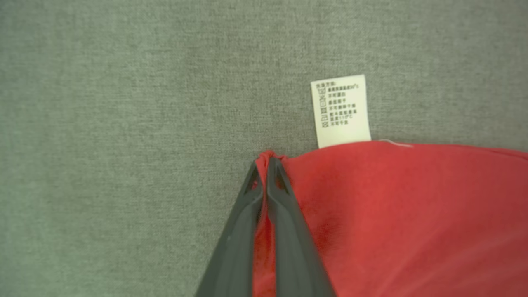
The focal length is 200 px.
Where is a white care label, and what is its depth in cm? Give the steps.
Location: (338, 93)
Endpoints: (337, 78), (345, 143)
Span in the image = sqrt((345 - 337)^2 + (143 - 78)^2) = 65 px
Physical span: about 3.0 cm
Depth = focal length * physical span / span in the image = 200 * 3.0 / 65 = 9.2 cm
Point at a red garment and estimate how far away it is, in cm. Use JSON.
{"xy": [415, 210], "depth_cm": 9.5}
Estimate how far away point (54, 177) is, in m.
0.093
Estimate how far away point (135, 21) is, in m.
0.083
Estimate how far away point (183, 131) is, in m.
0.087
